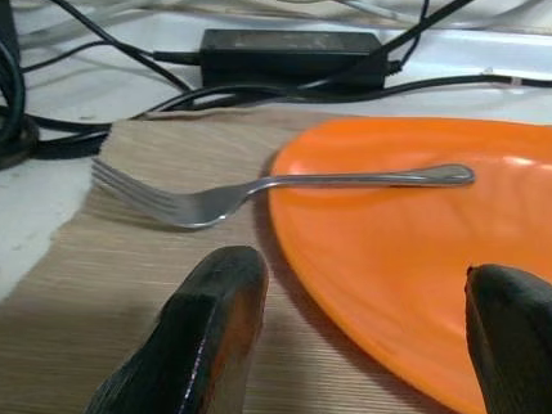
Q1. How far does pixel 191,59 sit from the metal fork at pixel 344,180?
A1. It comes to 18.7 centimetres.

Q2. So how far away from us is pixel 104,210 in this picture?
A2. 24.4 centimetres or so.

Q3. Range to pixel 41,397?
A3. 15.6 centimetres, roughly.

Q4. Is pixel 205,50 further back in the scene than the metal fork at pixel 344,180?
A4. yes

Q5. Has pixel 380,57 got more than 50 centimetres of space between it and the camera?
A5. no

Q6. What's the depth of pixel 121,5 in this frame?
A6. It's 41.1 centimetres away.

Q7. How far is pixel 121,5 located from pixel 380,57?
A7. 20.0 centimetres or so.

